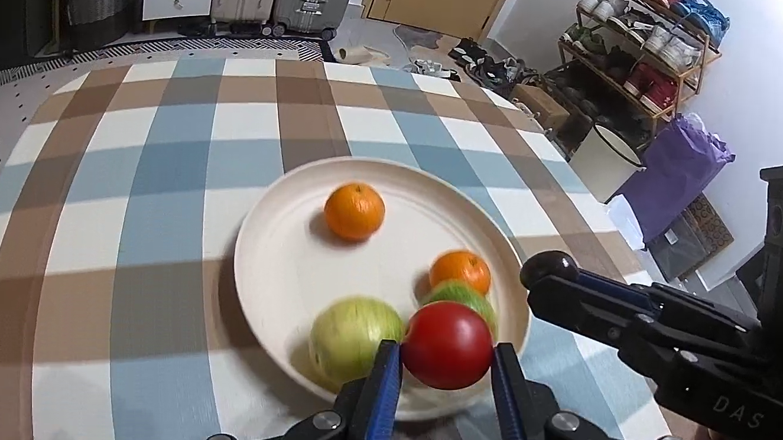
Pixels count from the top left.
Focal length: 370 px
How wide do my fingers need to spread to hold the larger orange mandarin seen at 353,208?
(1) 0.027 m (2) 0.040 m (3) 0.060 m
2
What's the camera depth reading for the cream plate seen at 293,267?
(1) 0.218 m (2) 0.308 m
1
